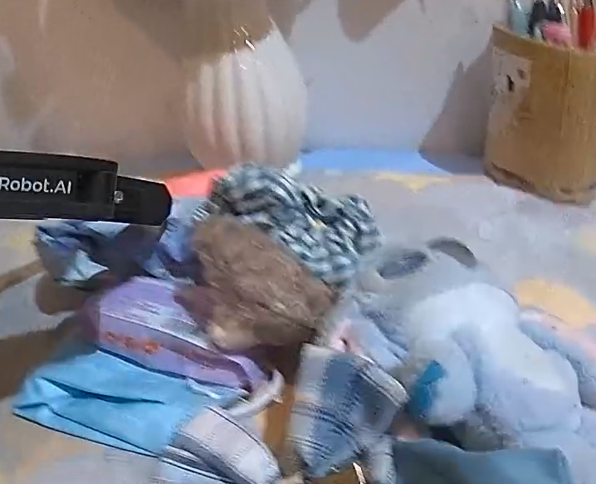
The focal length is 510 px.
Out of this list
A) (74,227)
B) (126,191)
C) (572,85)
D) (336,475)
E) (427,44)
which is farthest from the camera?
(427,44)

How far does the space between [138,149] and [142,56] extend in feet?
0.301

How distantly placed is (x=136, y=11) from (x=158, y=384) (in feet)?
1.105

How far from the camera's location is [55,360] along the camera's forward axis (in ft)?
0.665

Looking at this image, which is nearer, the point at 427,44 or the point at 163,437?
the point at 163,437

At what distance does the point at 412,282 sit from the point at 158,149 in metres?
0.348

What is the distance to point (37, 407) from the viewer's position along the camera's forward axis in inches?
7.50

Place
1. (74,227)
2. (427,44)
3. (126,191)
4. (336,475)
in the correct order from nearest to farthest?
(336,475)
(126,191)
(74,227)
(427,44)

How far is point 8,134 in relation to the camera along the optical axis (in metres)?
0.457

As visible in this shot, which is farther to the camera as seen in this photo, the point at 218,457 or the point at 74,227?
the point at 74,227

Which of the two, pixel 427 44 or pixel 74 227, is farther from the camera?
pixel 427 44

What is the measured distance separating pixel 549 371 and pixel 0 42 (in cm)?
49.6

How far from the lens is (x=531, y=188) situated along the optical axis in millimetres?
345

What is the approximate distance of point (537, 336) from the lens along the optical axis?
0.607ft

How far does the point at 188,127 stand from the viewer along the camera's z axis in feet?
1.143

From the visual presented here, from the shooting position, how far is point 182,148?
1.499 feet

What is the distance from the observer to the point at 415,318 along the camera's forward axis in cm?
16.1

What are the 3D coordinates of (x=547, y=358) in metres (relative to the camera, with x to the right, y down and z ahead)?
(0.086, 0.033, 0.157)

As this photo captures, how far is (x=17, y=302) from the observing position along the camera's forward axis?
26.6cm

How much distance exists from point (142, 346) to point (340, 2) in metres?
0.314

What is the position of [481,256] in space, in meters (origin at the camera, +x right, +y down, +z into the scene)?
(0.101, 0.003, 0.274)

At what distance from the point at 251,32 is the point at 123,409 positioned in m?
0.251

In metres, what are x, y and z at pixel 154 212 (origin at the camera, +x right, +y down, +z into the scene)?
(-0.056, -0.013, 0.201)
